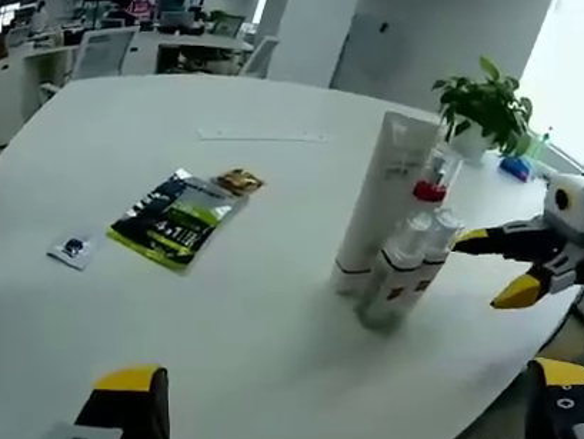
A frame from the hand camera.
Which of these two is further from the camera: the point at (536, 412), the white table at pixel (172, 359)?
My answer is the white table at pixel (172, 359).

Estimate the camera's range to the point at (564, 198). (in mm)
The point at (564, 198) sits about 216 millimetres away.

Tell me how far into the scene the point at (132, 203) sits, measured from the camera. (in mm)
Approximately 352 millimetres.

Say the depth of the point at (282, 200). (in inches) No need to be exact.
Its depth is about 17 inches.

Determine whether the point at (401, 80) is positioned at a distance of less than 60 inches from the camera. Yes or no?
No

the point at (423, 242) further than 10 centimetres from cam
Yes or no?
Yes

